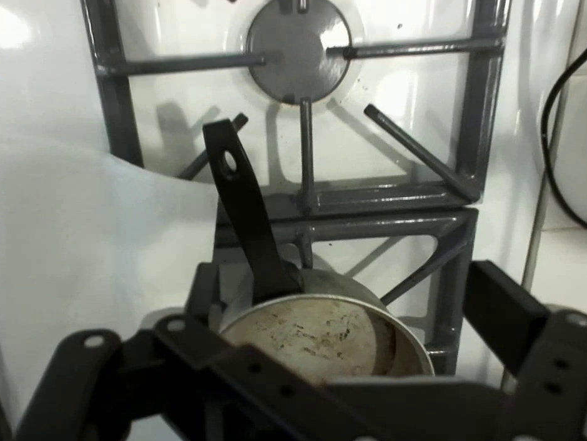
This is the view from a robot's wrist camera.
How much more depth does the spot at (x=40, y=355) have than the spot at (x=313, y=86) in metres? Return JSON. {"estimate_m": 0.06}
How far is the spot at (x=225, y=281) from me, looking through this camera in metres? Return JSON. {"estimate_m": 0.36}
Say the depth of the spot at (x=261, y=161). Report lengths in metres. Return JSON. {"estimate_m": 0.35}
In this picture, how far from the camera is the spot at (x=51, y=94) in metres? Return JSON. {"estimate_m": 0.30}
